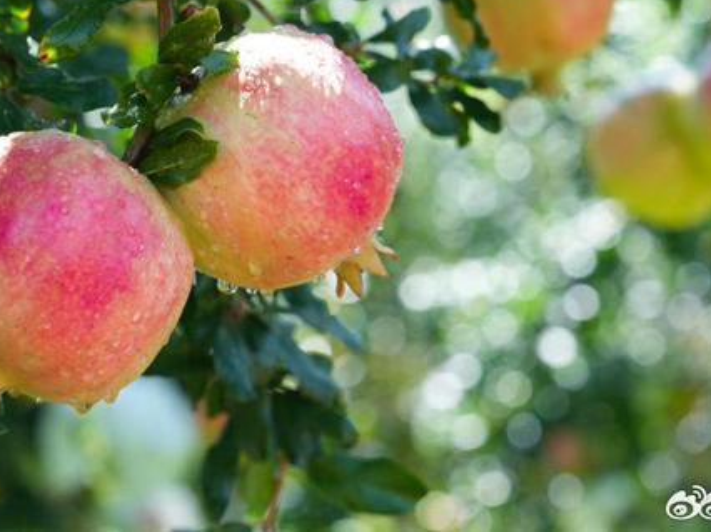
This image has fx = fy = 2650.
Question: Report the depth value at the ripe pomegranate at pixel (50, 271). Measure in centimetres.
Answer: 84.0 centimetres

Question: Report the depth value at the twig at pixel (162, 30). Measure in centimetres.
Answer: 87.5 centimetres

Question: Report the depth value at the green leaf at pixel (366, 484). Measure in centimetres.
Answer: 119.0 centimetres

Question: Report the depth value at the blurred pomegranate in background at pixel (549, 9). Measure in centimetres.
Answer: 129.3 centimetres

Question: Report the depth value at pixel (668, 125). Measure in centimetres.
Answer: 180.5 centimetres

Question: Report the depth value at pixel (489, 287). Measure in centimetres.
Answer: 192.5 centimetres

